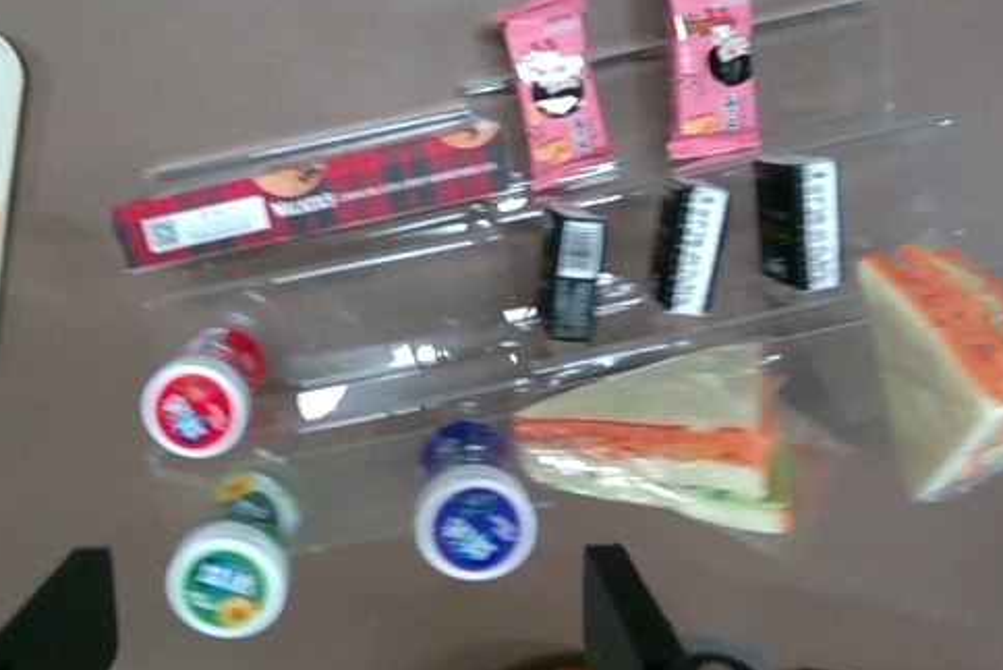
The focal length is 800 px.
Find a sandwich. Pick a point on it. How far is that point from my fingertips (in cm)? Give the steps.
Where the fingertips would meet: pixel (356, 554), depth ≈ 15.5 cm
Sandwich: pixel (970, 382), depth ≈ 36.1 cm
Forward = object depth - fingertip depth = 36.1 - 15.5 = 20.6 cm
Right of the fingertips ≈ 26.7 cm
Down from the fingertips ≈ -0.6 cm
Distance = √(forward² + right² + down²) = √(20.6² + 26.7² + (-0.6)²) = 33.7 cm
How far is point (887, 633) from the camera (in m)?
0.651
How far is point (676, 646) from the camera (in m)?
0.105
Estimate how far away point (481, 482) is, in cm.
37.8
